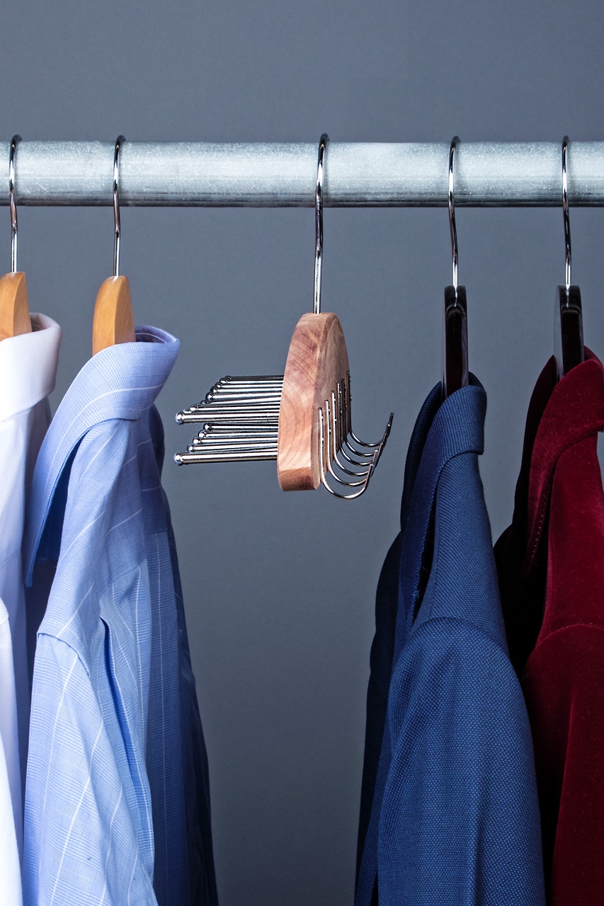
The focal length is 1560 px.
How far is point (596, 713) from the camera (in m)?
0.697
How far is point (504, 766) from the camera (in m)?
0.698
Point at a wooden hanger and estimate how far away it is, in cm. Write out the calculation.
Position in the image: (291, 406)
Edge pixels: (280, 485), (326, 136)
Apparent span = sqrt((326 - 280)^2 + (485 - 136)^2) = 352 px
True span ≈ 17.5 cm
Depth = focal length * true span / apparent span = 1560 * 17.5 / 352 = 77.6 cm
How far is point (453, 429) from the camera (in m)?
0.767
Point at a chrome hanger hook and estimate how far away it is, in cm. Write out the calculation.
Position in the image: (318, 225)
Edge pixels: (316, 313), (323, 132)
Apparent span = sqrt((323 - 316)^2 + (313 - 132)^2) = 181 px
True span ≈ 9.7 cm
Depth = focal length * true span / apparent span = 1560 * 9.7 / 181 = 83.6 cm
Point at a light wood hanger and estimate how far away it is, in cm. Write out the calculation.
Position in the image: (115, 289)
Edge pixels: (110, 345), (122, 135)
Apparent span = sqrt((122 - 110)^2 + (345 - 135)^2) = 210 px
True span ≈ 11.1 cm
Depth = focal length * true span / apparent span = 1560 * 11.1 / 210 = 82.5 cm
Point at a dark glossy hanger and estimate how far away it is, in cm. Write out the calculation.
Position in the image: (455, 310)
Edge pixels: (454, 138), (455, 390)
Apparent span = sqrt((455 - 454)^2 + (390 - 138)^2) = 252 px
True span ≈ 13.2 cm
Depth = focal length * true span / apparent span = 1560 * 13.2 / 252 = 81.7 cm
